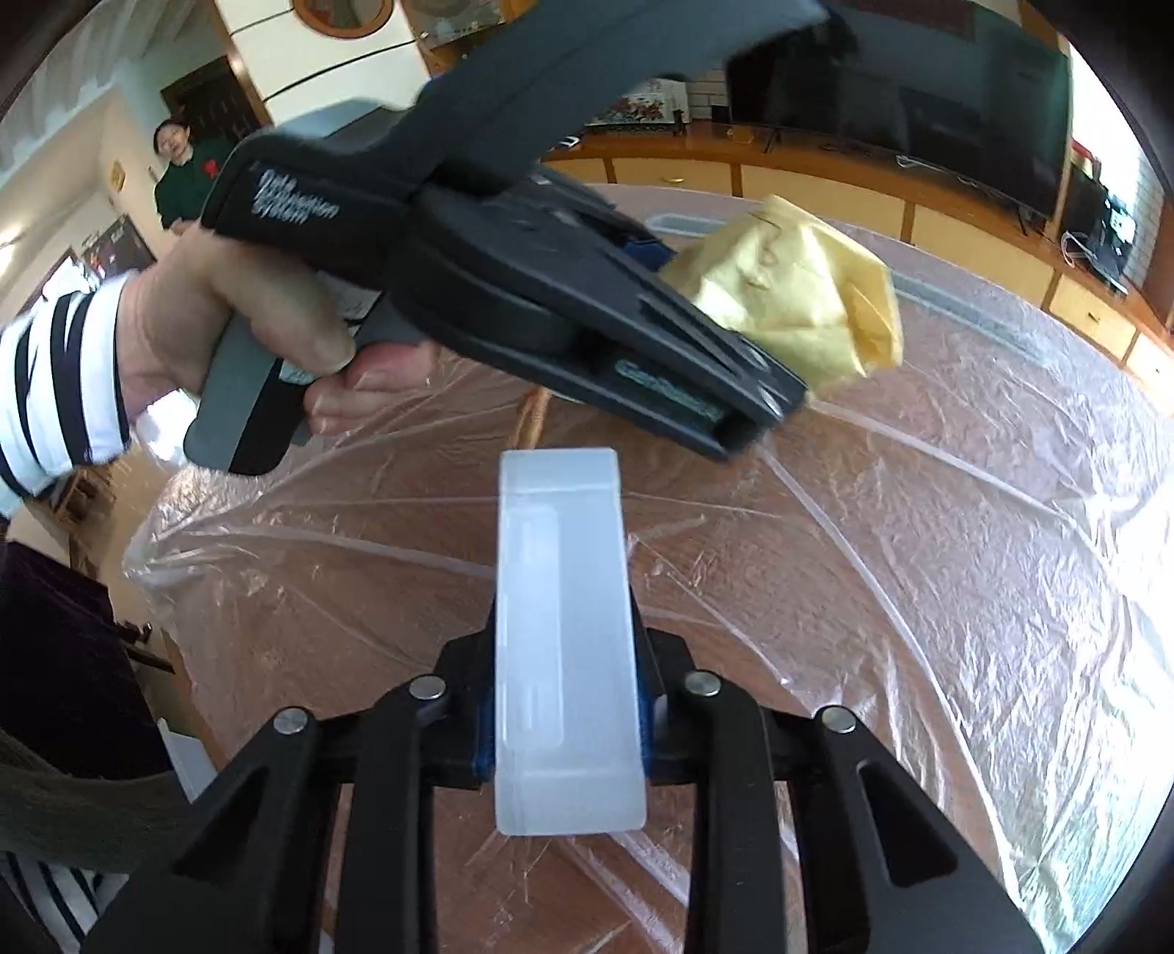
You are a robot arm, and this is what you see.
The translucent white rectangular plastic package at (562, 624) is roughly 2.7 cm across.
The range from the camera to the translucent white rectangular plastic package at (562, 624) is 8.4 cm.
